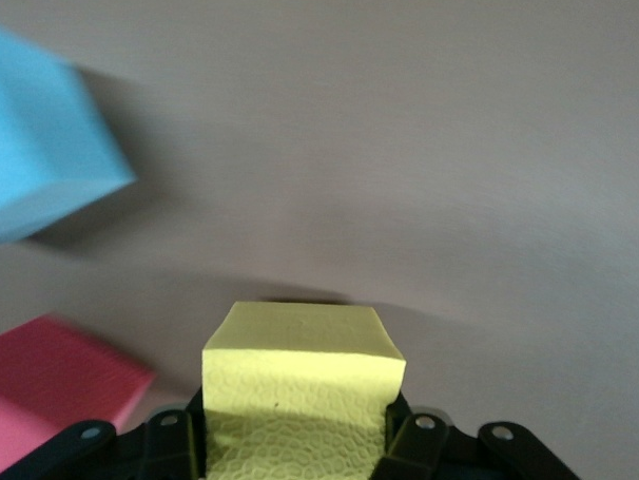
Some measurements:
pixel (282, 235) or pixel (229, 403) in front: pixel (229, 403)
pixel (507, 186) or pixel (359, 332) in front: pixel (359, 332)
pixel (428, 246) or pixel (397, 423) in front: pixel (397, 423)
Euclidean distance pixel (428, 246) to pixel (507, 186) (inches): 1.8
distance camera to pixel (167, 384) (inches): 8.0
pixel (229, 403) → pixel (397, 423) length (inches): 1.9
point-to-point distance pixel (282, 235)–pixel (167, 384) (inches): 3.7
